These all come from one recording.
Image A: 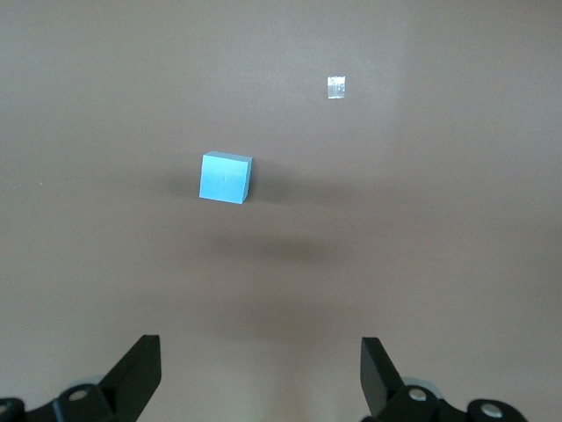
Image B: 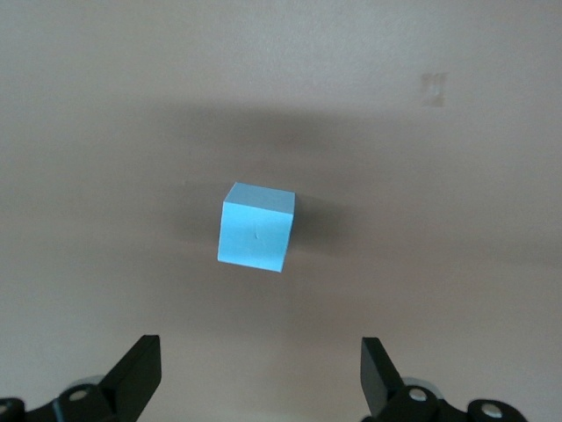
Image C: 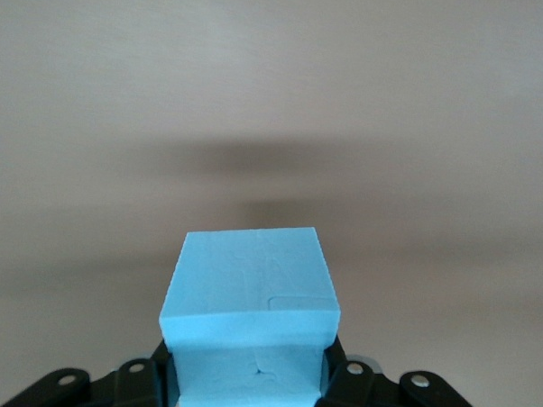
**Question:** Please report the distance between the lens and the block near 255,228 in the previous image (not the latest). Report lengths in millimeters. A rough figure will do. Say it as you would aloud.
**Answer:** three hundred seven millimetres

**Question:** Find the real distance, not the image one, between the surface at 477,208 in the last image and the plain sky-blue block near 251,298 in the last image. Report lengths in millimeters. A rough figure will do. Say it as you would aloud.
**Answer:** two hundred ninety-nine millimetres

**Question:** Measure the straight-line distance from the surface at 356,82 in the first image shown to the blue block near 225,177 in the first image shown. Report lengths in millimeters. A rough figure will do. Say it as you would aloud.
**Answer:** two hundred thirty-one millimetres

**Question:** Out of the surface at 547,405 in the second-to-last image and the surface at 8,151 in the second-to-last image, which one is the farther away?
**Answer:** the surface at 547,405 in the second-to-last image

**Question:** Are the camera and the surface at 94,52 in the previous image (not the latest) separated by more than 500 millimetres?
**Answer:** no

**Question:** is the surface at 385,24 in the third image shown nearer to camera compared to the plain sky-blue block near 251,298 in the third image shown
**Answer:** no

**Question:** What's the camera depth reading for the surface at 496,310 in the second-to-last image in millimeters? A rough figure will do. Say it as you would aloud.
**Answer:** three hundred ninety-six millimetres

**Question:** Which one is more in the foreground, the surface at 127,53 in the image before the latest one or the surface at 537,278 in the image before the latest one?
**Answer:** the surface at 127,53 in the image before the latest one

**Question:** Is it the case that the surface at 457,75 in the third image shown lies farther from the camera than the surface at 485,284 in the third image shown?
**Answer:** no

